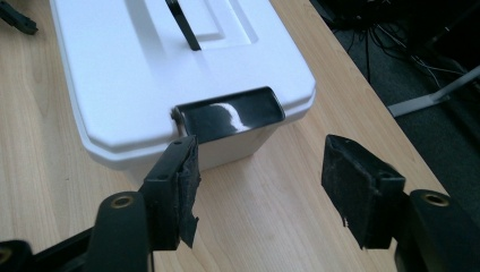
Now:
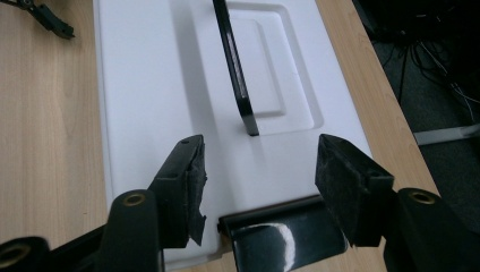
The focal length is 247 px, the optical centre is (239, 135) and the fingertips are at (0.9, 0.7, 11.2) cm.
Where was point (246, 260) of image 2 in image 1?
[195, 126]
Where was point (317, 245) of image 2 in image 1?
[258, 115]
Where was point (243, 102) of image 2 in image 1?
[174, 6]
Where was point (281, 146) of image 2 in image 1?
[221, 57]
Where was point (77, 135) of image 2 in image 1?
[51, 114]
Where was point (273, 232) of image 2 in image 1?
[217, 108]
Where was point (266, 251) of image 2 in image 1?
[212, 120]
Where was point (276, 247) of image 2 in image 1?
[221, 117]
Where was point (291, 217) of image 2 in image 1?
[232, 98]
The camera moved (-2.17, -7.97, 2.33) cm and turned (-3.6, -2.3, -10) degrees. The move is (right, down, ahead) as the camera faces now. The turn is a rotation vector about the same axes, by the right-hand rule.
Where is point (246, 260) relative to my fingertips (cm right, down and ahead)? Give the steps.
Match in image 1: (195, 126)
Lens distortion: small
Corrected for the turn = (195, 126) rotated by (3.6, 2.3, 10) degrees = (208, 104)
Parallax in y = 104 − 260 = -156 px
Pixels from centre = 104 − 135 = -31 px
Depth = (focal length × move down − pixels from centre × move ahead) / parallax = (247 × (-7.97) − (-31) × 2.33) / (-156) = (-1968.59 − (-72.23)) / (-156) = -1896.36 / (-156) = 12.2 cm
Right of the camera = (x − centre x) × depth / focal length = (246 − 239) × 12.2 / 247 = 0.3 cm
Down from the camera = (y − centre y) × depth / focal length = (260 − 135) × 12.2 / 247 = 6.2 cm
From the fingertips = (right, down, depth) − fingertips = (0.3, 6.2, 12.2) − (0.9, 0.7, 11.2) = (-0.6, 5.5, 1.0) cm
If I closed now, would that point be between the fingertips? no
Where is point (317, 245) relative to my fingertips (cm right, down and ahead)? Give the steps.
Match in image 1: (258, 115)
Lens distortion: small
Corrected for the turn = (258, 115) rotated by (3.6, 2.3, 10) degrees = (273, 104)
Parallax in y = 104 − 245 = -141 px
Pixels from centre = 104 − 135 = -31 px
Depth = (focal length × move down − pixels from centre × move ahead) / parallax = (247 × (-7.97) − (-31) × 2.33) / (-141) = (-1968.59 − (-72.23)) / (-141) = -1896.36 / (-141) = 13.4 cm
Right of the camera = (x − centre x) × depth / focal length = (317 − 239) × 13.4 / 247 = 4.2 cm
Down from the camera = (y − centre y) × depth / focal length = (245 − 135) × 13.4 / 247 = 6.0 cm
From the fingertips = (right, down, depth) − fingertips = (4.2, 6.0, 13.4) − (0.9, 0.7, 11.2) = (3.3, 5.3, 2.2) cm
If I closed now, would that point be between the fingertips? no
